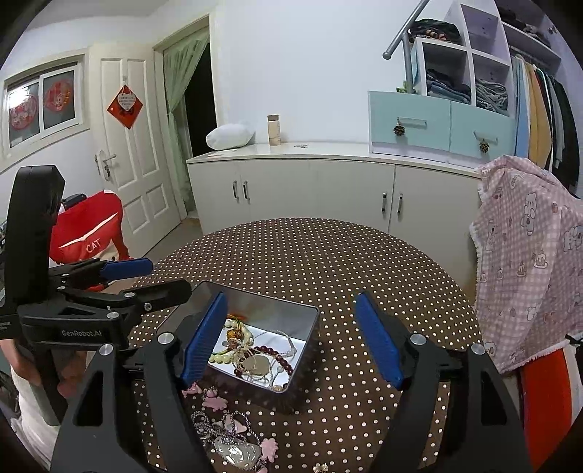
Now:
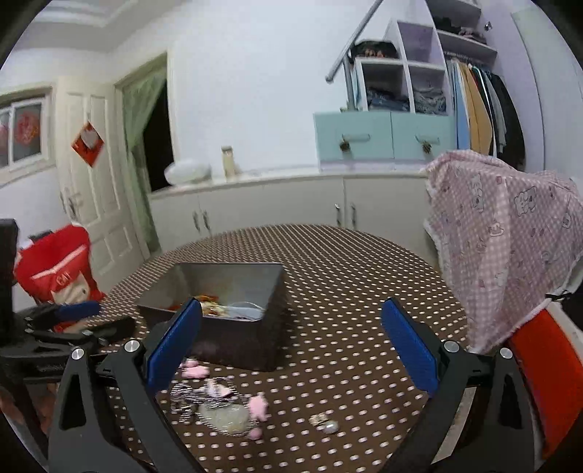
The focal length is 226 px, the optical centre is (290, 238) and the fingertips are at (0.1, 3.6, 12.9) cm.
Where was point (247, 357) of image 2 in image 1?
[267, 395]
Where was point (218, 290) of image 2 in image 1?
[247, 310]
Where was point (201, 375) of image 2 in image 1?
[220, 407]
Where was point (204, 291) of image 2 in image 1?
[232, 310]
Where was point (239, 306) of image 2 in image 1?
[267, 331]
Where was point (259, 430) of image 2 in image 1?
[266, 469]
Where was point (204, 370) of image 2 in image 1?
[223, 402]
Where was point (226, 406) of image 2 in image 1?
[240, 444]
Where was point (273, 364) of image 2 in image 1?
[291, 407]
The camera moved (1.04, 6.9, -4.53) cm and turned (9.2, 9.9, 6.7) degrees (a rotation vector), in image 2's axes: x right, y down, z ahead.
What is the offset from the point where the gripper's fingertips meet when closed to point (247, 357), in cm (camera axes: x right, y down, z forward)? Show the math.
Same point in image 1: (267, 395)
Lens distortion: too large to triangulate
Estimated depth: about 17.5 cm
Right of the camera: about -3.8 cm
Down from the camera: about 10.5 cm
From the fingertips = (right, down, depth) - fingertips = (-3.8, 10.5, 17.5) - (0.1, 3.6, 12.9) = (-3.9, 6.9, 4.6) cm
Between the fingers? no
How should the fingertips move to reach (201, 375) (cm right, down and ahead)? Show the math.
Same point in image 1: (220, 407)
Lens distortion: too large to triangulate
Estimated depth: about 16.9 cm
Right of the camera: about -8.3 cm
Down from the camera: about 12.7 cm
From the fingertips = (right, down, depth) - fingertips = (-8.3, 12.7, 16.9) - (0.1, 3.6, 12.9) = (-8.4, 9.1, 4.0) cm
Between the fingers? no
